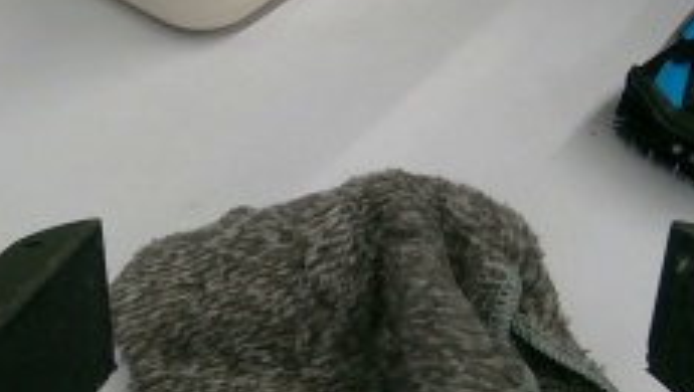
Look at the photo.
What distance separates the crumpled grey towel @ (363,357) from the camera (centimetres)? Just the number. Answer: 18.1
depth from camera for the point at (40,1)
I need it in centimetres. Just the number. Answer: 33.0
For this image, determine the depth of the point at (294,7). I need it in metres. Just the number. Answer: 0.327
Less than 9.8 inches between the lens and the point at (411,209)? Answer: yes
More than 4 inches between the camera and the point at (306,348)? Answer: yes
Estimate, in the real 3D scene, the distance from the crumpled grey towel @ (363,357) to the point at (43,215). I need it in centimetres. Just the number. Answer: 14.5
